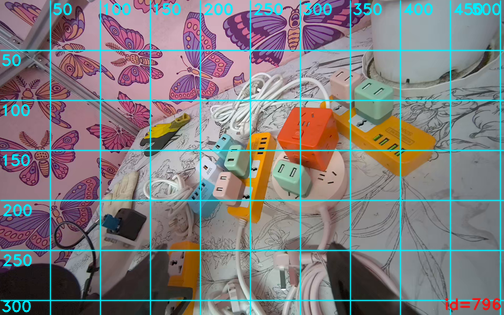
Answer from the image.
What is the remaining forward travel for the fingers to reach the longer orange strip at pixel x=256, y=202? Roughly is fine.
17 centimetres

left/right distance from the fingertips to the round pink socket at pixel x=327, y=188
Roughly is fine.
right by 11 centimetres

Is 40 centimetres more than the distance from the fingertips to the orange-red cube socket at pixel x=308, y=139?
yes

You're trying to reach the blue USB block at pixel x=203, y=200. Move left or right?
left

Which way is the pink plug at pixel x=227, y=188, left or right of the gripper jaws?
left

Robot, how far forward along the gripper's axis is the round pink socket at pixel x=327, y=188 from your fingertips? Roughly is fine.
13 centimetres

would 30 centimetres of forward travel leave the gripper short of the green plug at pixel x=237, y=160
no

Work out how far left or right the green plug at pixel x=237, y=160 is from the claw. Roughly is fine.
left by 2 centimetres

